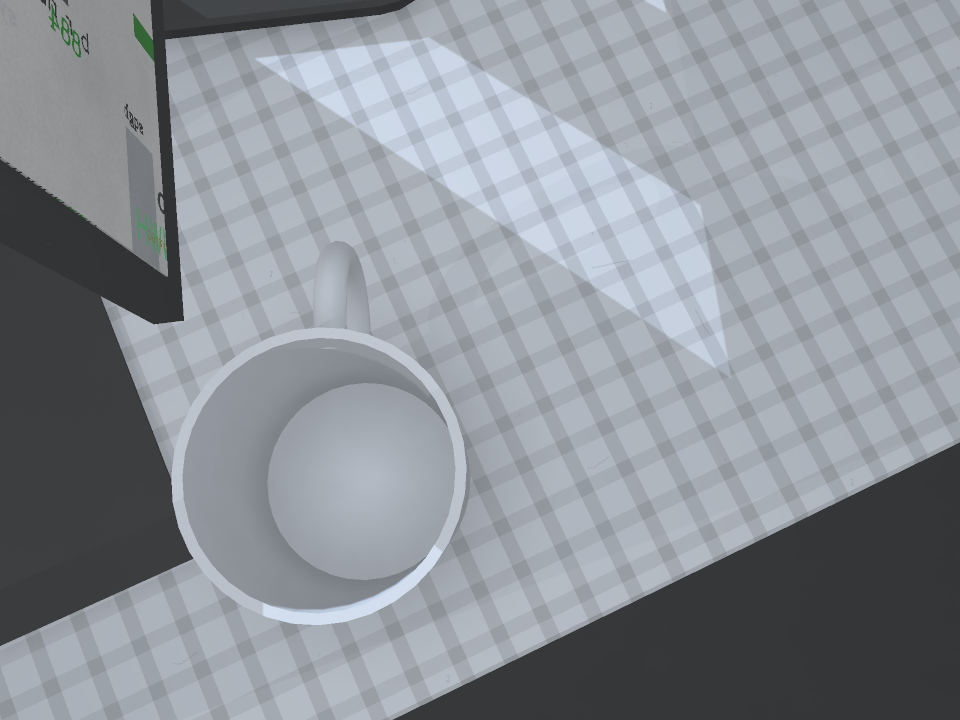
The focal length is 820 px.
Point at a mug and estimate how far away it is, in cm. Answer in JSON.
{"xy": [320, 465], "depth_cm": 31.3}
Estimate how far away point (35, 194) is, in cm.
14.6
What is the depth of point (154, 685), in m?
0.304
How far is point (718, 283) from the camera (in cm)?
32.9
